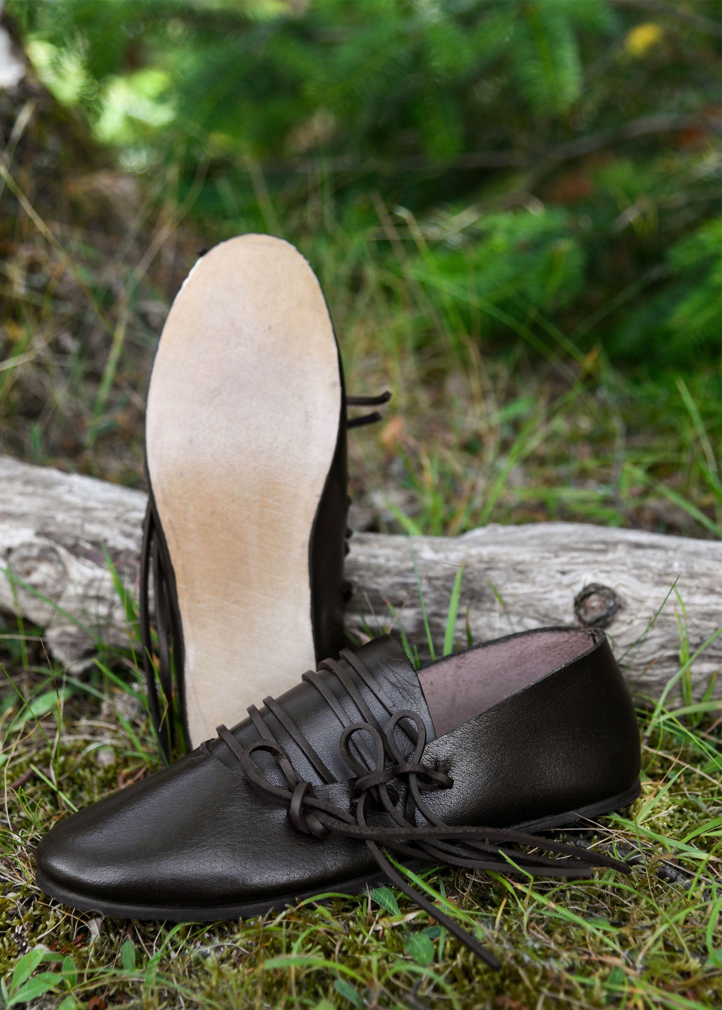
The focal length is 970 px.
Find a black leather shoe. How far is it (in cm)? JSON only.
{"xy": [369, 786], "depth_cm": 37.5}
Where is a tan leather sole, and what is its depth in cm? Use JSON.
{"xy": [243, 469], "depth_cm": 48.5}
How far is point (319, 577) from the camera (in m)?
0.495
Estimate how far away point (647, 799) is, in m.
0.424
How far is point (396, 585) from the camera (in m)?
0.532
